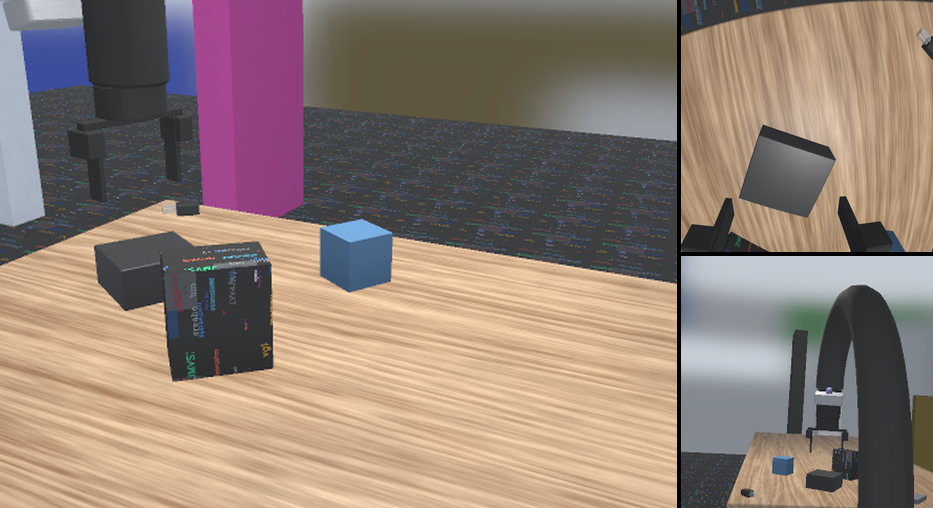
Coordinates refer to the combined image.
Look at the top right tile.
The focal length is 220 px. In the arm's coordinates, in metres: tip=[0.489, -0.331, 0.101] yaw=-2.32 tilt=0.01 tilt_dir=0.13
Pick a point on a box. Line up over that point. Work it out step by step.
Box: pixel (786, 172)
Spot straight below the gripper: (785, 173)
Gap right in the image ≈ 0.001 m
Gap up in the image ≈ 0.001 m
Image right, in the arm's axes = (cos(yaw), sin(yaw)) = (cos(-2.32), sin(-2.32)) = (-0.681, -0.732)
Image up, in the arm's axes = (-sin(yaw), cos(yaw)) = (0.732, -0.681)
Move = gap right × image right + gap up × image up = 0.001 × (-0.681, -0.732) + 0.001 × (0.732, -0.681) = (0.000, -0.001) m
Target = tip + move = (0.489, -0.331) + (0.000, -0.001) = (0.489, -0.332) m
Distance to move = √(0.000² + (-0.001)²) = 0.001 m
Already lined up (within 0.02 m)? 0.001 < 0.02, so yes
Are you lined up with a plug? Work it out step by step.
Plug: pixel (931, 46)
Spot straight below the gripper: (785, 173)
Gap right in the image ≈ 0.157 m
Gap up in the image ≈ 0.126 m
Image right, in the arm's axes = (cos(yaw), sin(yaw)) = (cos(-2.32), sin(-2.32)) = (-0.681, -0.732)
Image up, in the arm's axes = (-sin(yaw), cos(yaw)) = (0.732, -0.681)
Move = gap right × image right + gap up × image up = 0.157 × (-0.681, -0.732) + 0.126 × (0.732, -0.681) = (-0.015, -0.201) m
Target = tip + move = (0.489, -0.331) + (-0.015, -0.201) = (0.474, -0.532) m
Distance to move = √((-0.015)² + (-0.201)²) = 0.202 m
Lined up (within 0.02 m)? 0.202 ≥ 0.02, so no
